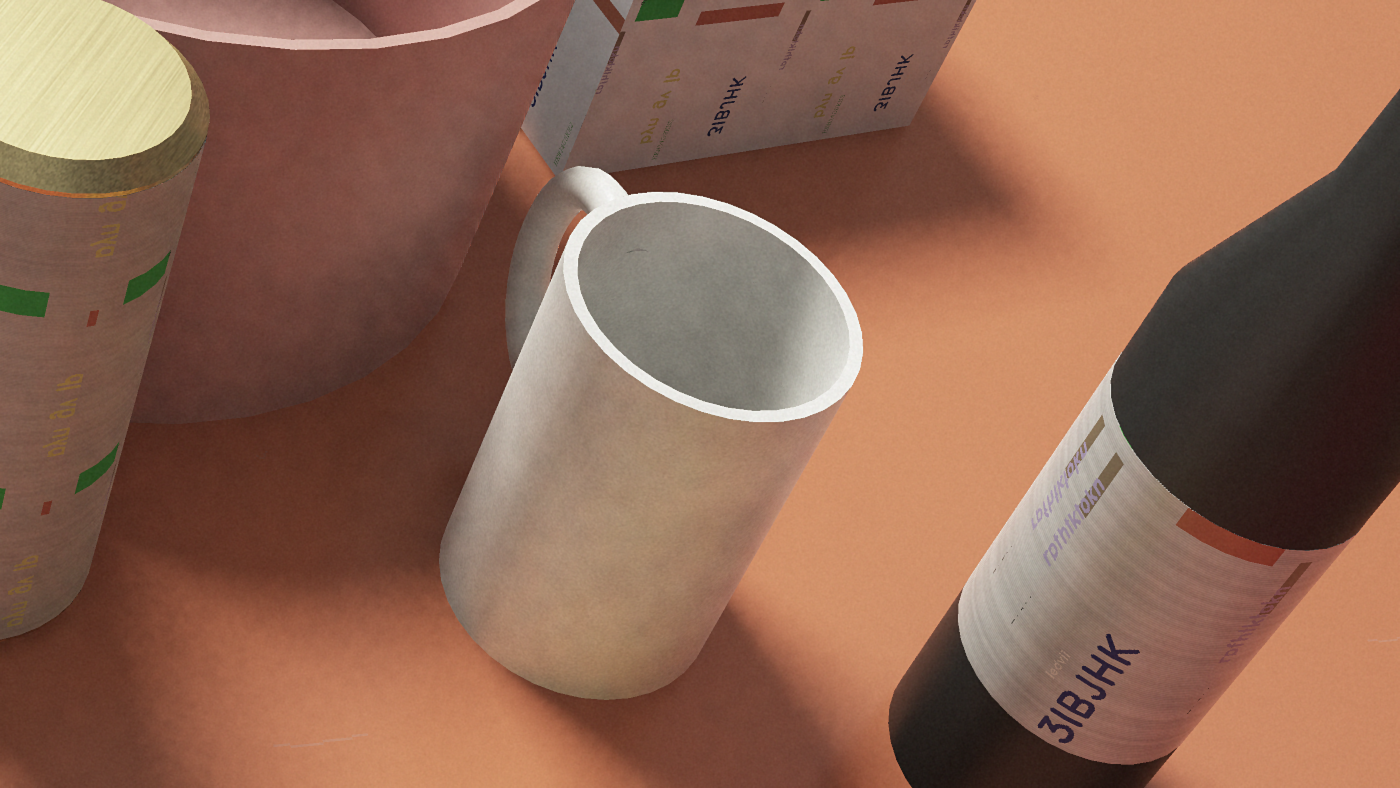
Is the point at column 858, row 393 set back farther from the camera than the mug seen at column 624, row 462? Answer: yes
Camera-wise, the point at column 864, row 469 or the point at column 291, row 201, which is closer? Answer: the point at column 291, row 201
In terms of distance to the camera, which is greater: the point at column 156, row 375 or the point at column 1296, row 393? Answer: the point at column 156, row 375
